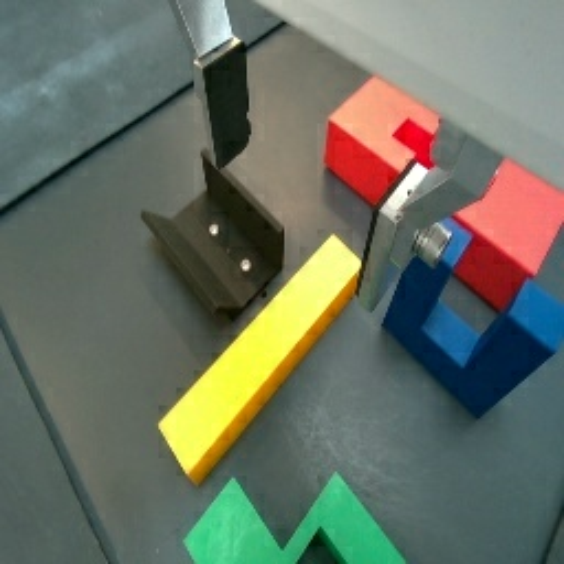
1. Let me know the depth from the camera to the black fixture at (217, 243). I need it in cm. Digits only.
36.6
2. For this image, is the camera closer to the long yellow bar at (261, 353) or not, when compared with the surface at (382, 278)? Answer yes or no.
No
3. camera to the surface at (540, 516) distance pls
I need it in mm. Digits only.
260
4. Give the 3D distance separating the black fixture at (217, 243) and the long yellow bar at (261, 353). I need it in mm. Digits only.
125
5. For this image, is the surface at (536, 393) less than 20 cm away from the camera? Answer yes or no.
No
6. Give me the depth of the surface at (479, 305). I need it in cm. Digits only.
33.8
